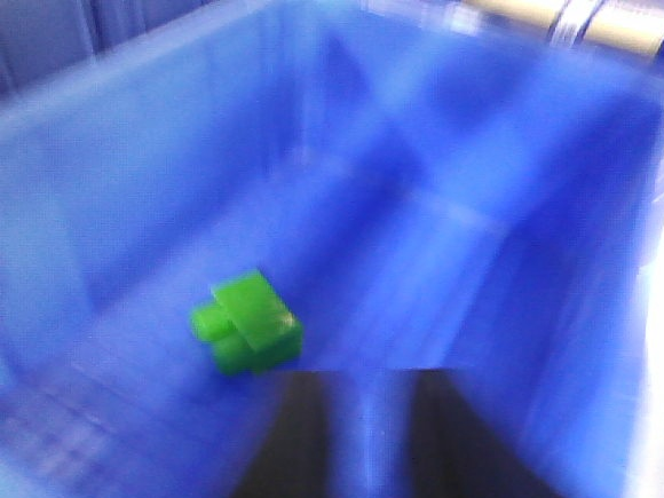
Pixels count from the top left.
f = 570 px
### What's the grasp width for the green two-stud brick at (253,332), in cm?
Approximately 5.7 centimetres.

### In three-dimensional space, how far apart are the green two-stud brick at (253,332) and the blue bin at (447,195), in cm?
About 26.2 centimetres.

